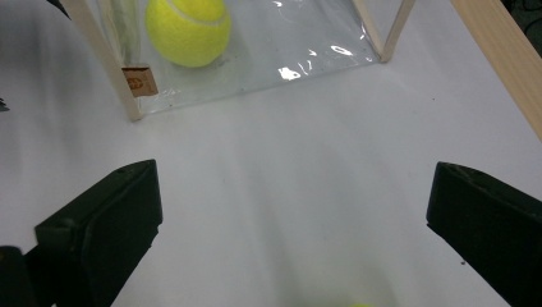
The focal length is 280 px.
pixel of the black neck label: not found
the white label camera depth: white label not found
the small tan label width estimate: 18 millimetres
